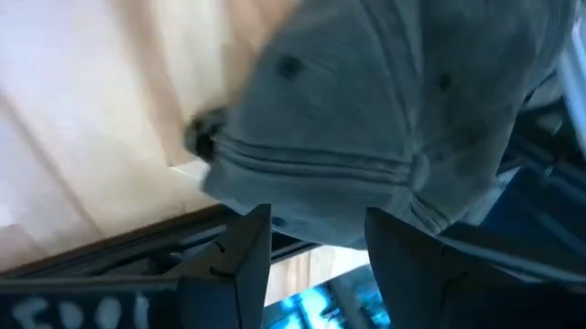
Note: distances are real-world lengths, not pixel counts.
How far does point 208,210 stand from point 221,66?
10.7 cm

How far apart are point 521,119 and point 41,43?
1.171ft

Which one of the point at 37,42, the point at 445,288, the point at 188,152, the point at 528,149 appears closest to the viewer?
the point at 445,288

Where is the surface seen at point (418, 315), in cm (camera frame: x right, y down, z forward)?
(3.0, 3.6, 7.1)

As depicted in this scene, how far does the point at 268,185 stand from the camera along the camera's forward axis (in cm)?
13.1

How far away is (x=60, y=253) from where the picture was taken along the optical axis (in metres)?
0.190

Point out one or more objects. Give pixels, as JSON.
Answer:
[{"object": "cap", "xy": [385, 110]}]

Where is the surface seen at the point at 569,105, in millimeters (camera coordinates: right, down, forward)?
(234, -53, 251)

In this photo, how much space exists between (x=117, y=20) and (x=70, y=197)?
10.6 cm

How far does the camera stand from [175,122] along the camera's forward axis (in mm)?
167

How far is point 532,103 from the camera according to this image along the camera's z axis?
26.6 cm

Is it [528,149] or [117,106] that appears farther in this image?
[528,149]

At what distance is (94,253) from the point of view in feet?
0.632

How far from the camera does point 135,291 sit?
35 mm

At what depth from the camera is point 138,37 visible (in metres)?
0.135

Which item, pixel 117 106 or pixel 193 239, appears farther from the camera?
pixel 193 239

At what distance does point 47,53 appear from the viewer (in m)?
0.125

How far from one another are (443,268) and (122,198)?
0.606ft
